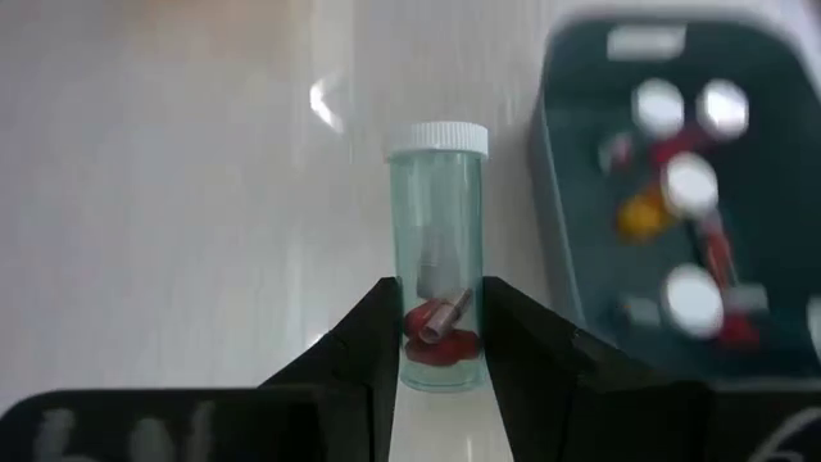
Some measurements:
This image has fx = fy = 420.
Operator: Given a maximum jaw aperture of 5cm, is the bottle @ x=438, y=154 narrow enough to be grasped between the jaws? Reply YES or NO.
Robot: YES.
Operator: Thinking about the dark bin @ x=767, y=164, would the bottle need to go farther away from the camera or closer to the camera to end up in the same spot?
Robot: Farther.
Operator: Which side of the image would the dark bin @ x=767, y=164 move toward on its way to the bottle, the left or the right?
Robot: Left.
